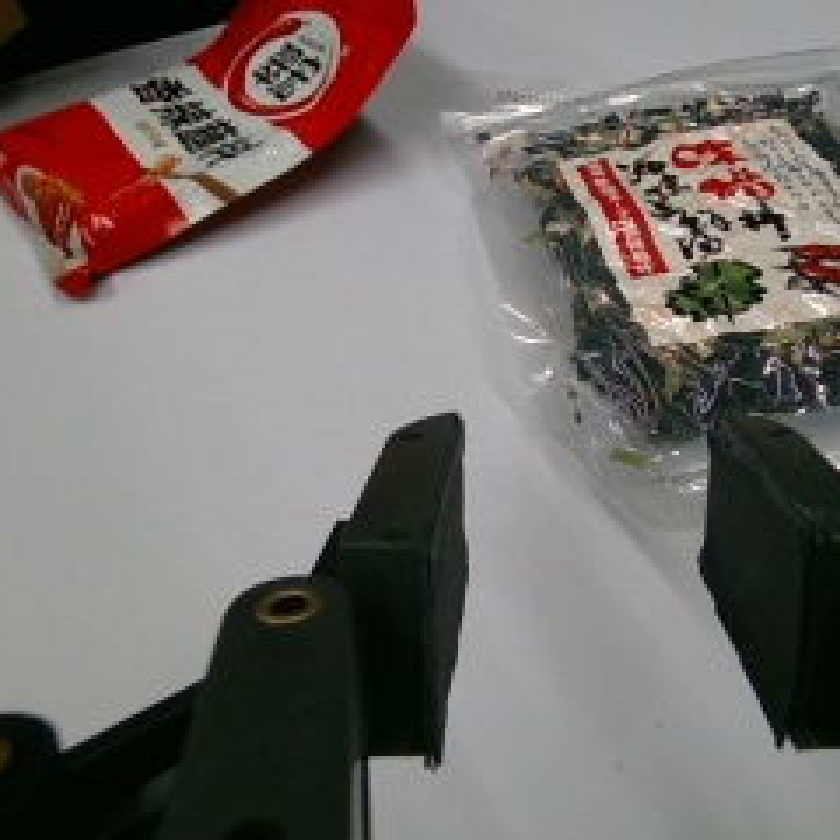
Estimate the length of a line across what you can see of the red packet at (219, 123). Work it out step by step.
Actual size ≈ 18.8 cm
Opposite edges: (18, 216), (403, 40)
Apparent size = √((403 − 18)² + (216 − 40)²) = 423 px
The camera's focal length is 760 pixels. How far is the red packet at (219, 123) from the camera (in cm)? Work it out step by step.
Depth = focal length × actual size / apparent size = 760 × 18.8 / 423 = 33.8 cm
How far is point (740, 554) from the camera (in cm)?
9.1
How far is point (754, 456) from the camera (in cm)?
8.9
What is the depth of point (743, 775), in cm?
17.0
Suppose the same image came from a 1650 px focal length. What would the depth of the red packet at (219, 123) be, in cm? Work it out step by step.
Depth = focal length × actual size / apparent size = 1650 × 18.8 / 423 = 73.3 cm
